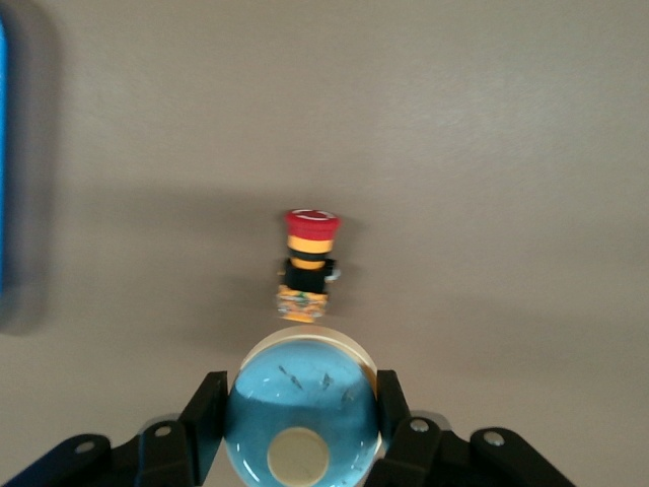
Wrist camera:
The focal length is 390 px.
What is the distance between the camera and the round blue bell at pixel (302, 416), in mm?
130 mm
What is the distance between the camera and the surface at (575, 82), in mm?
262 mm
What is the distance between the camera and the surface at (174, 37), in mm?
274 mm
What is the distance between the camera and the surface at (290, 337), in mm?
156 mm
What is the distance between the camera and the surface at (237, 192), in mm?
294 mm
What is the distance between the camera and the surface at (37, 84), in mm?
287 mm
